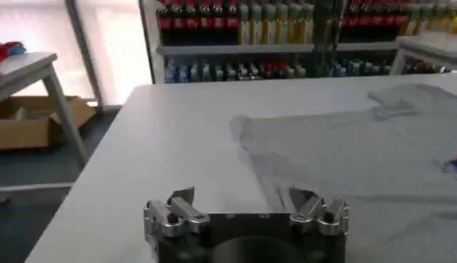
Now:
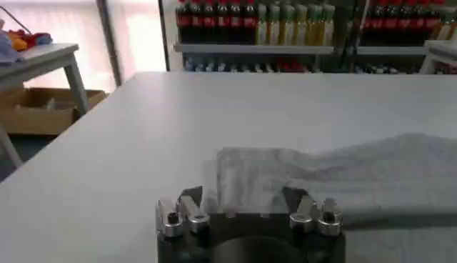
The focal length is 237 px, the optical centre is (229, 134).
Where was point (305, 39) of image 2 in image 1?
[287, 38]
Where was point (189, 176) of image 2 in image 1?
[232, 207]
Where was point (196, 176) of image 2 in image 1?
[238, 206]
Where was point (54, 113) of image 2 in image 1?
[27, 124]
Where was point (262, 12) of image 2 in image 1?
[244, 12]
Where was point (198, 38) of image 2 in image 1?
[181, 39]
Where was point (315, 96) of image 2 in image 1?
[318, 105]
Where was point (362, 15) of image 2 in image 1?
[340, 12]
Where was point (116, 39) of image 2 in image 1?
[89, 41]
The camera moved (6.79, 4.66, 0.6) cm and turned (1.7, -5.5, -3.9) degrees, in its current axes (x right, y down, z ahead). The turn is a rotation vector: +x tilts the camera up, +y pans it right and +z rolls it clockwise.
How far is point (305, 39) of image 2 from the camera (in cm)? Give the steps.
In image 1: (287, 38)
Lens distortion: small
Without the rotation = (287, 38) rotated by (-1.7, 5.5, 3.9) degrees = (317, 48)
Disparity in x = 317 - 305 = 12 px
Pixels from centre = 317 - 229 = 88 px
Depth = (focal length · move right - pixels from centre · move ahead) / disparity = (237 · 6.79 - 88 · 0.6) / 12 = (1609.23 - 52.8) / 12 = 1556.43 / 12 = 129.7 cm
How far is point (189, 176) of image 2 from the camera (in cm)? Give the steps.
In image 1: (232, 207)
Lens distortion: small
Without the rotation = (232, 207) rotated by (-1.7, 5.5, 3.9) degrees = (250, 216)
Disparity in x = 250 - 189 = 61 px
Pixels from centre = 250 - 229 = 21 px
Depth = (focal length · move right - pixels from centre · move ahead) / disparity = (237 · 6.79 - 21 · 0.6) / 61 = (1609.23 - 12.6) / 61 = 1596.63 / 61 = 26.2 cm
